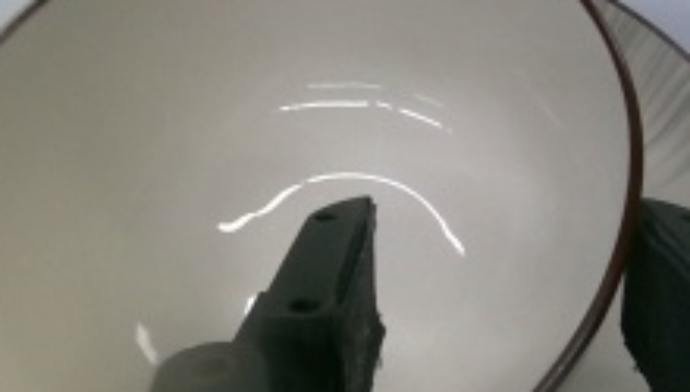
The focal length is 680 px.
<question>Point to a bowl, then give the depth in meters.</question>
<answer>[167, 148], 0.132 metres</answer>
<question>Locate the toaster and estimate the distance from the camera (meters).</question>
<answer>I can't see the toaster here.</answer>
<question>What's the camera's distance to the point at [189, 120] in meters? Reply in plain English.</question>
<answer>It's 0.133 metres away.</answer>
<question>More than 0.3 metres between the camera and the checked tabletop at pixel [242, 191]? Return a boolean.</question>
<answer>No checked tabletop in view, so I can't say.</answer>
